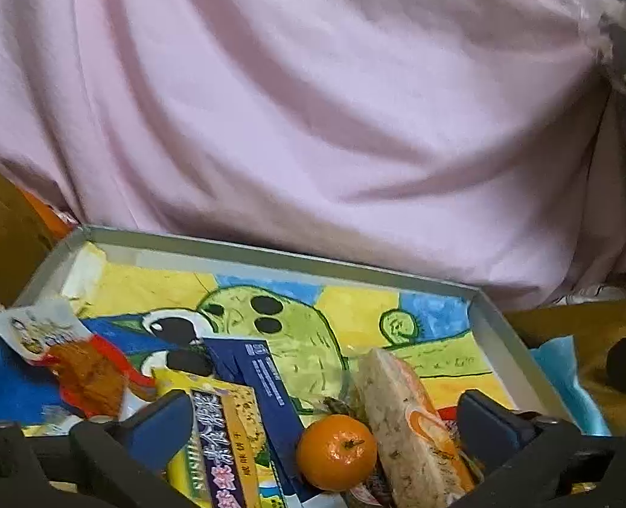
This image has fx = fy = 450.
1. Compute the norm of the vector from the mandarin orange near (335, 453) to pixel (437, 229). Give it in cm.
26.5 cm
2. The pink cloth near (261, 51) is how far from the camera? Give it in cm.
36.3 cm
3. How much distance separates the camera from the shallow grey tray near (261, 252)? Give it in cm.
36.3 cm
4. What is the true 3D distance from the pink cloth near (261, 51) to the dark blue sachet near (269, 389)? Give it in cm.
27.7 cm
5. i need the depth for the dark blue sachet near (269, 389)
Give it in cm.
25.6 cm
